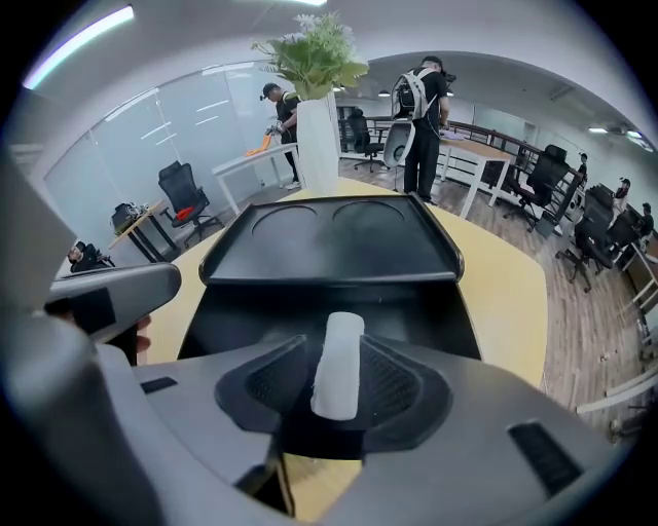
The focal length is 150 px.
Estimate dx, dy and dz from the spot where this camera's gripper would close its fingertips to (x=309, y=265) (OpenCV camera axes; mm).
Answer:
(-11, -50, 13)

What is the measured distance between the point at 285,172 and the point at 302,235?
3229 millimetres

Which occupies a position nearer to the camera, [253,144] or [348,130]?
[253,144]

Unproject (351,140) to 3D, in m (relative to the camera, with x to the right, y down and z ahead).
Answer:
(0.492, -3.382, 3.682)

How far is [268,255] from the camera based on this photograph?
131 mm

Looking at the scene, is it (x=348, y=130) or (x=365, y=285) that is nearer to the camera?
(x=365, y=285)

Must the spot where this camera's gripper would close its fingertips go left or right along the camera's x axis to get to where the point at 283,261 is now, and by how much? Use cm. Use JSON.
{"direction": "left", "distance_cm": 3.4}

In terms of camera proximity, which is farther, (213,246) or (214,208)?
(214,208)

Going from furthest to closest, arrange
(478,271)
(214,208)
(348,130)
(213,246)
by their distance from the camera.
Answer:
(348,130), (214,208), (478,271), (213,246)

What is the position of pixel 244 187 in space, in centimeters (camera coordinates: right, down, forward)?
(-153.2, -127.9, 232.3)

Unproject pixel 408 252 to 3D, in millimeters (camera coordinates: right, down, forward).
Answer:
(60, -8, 116)

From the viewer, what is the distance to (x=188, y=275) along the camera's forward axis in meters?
0.215

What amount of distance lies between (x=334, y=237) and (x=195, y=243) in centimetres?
238.0

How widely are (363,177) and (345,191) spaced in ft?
7.758

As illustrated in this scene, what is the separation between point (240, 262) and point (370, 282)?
112mm

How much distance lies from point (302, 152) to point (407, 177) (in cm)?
163.7

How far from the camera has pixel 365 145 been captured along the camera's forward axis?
231.0 centimetres

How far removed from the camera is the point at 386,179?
7.175 ft

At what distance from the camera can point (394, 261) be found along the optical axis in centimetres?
11.3

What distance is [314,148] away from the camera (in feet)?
0.665

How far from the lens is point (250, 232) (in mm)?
157

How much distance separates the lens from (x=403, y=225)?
0.458ft

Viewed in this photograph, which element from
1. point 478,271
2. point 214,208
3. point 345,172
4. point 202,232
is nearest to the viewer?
point 478,271

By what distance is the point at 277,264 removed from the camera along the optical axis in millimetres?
123

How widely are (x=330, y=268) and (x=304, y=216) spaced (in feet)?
0.264

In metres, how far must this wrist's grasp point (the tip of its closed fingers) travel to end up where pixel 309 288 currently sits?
0.036
